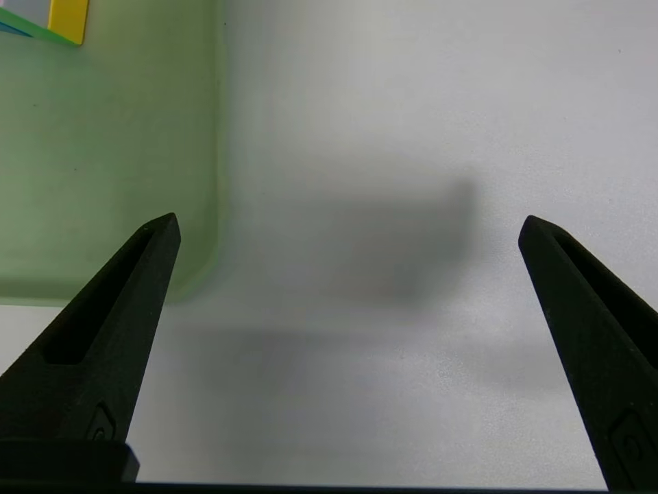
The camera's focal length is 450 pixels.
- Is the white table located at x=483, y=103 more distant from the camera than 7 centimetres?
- yes
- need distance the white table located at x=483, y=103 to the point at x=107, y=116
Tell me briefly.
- ~13.4 centimetres
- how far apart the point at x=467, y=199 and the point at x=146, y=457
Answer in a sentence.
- I get 16.2 centimetres.
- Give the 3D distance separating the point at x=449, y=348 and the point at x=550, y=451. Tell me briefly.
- 5.6 centimetres or so.
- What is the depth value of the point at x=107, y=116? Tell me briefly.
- Depth: 15.9 centimetres.
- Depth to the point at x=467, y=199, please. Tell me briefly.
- Close to 16.0 centimetres.
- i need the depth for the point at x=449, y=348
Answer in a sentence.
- That's 16.7 centimetres.
